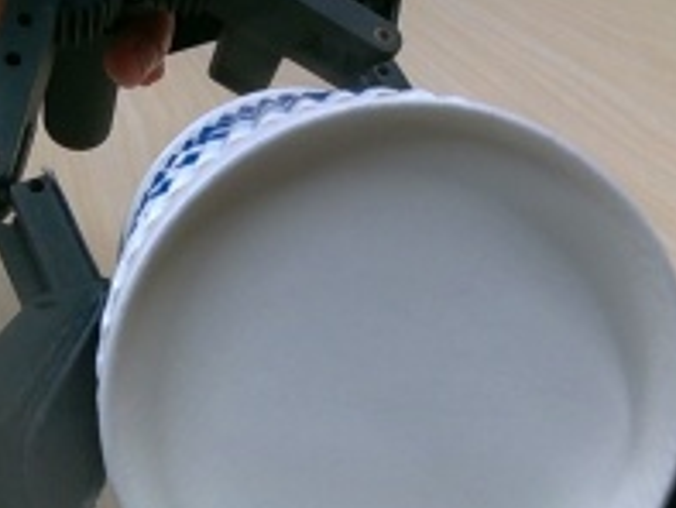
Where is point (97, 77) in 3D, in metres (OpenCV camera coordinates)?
(-0.073, -0.053, 0.222)

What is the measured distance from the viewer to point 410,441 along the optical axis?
7.7 cm

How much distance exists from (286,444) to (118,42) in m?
0.15

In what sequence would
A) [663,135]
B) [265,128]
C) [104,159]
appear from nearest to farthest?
[265,128] → [663,135] → [104,159]

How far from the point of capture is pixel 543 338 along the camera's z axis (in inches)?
3.07

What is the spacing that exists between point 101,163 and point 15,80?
274 mm

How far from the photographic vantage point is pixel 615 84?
39.9 cm

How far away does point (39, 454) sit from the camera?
0.221 ft

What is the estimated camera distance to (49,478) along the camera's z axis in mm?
70

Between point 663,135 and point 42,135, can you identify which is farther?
point 42,135

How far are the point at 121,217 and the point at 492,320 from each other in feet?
1.02

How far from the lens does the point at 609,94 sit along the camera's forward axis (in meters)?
0.39

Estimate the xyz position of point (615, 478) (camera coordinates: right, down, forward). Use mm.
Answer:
(29, 24, 79)

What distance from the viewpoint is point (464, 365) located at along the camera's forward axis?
0.08 m

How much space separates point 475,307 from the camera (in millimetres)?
77

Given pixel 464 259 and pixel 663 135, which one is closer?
pixel 464 259

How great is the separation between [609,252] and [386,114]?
27 mm

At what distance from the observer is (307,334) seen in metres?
0.07

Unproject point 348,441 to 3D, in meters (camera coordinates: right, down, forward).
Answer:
(0.001, 0.019, 0.076)

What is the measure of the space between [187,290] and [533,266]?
0.115ft

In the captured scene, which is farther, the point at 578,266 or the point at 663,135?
the point at 663,135

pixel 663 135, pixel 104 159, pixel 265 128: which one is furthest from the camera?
pixel 104 159

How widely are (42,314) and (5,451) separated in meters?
0.03
